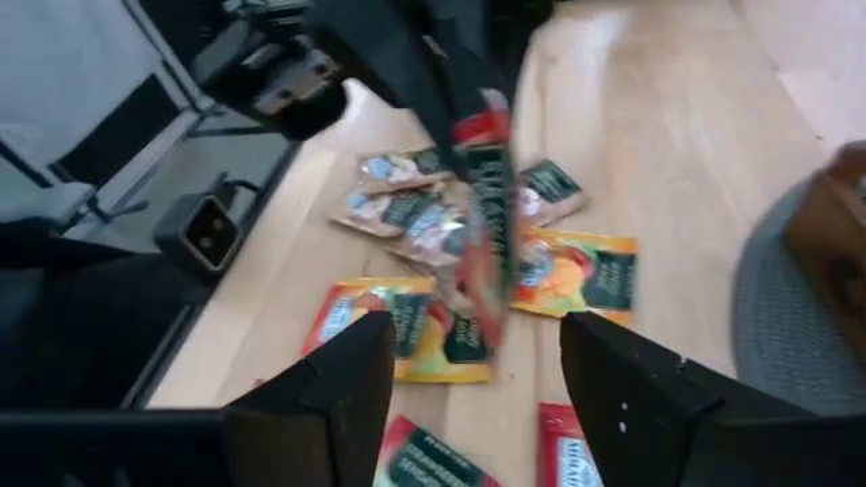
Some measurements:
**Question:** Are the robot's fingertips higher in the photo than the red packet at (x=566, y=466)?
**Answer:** yes

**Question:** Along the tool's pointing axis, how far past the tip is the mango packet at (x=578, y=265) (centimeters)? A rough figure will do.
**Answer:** 15 cm

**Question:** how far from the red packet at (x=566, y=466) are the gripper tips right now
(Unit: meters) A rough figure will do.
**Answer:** 0.13 m

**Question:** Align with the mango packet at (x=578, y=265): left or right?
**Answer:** right

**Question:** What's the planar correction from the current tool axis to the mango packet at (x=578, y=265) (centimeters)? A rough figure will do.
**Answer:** 7 cm to the right, then 5 cm down

